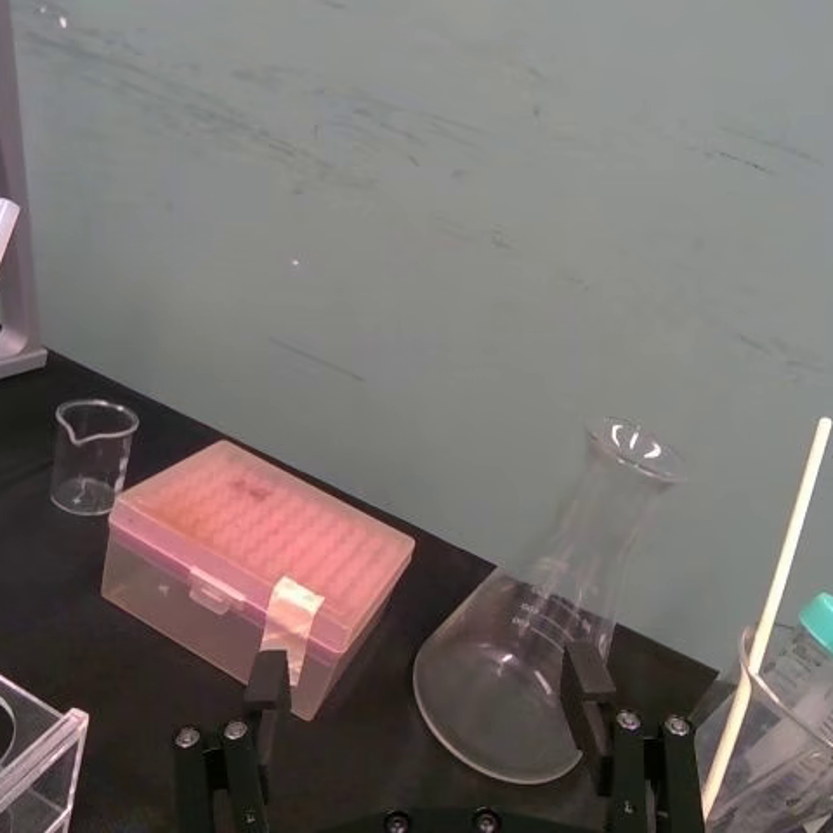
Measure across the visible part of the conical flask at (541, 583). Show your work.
Real size ≈ 15.4 cm
Opposite edges: (476, 771), (598, 424)
Size in the image = √((598 - 476)² + (771 - 424)²) = 368 px
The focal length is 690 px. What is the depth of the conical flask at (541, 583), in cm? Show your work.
Depth = focal length · real size / size in the image = 690 · 15.4 / 368 = 28.9 cm
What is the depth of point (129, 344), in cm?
79.8
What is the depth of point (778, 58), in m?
0.515
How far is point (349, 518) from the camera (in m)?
0.336
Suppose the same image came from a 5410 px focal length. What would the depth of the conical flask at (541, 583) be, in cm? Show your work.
Depth = focal length · real size / size in the image = 5410 · 15.4 / 368 = 226.4 cm
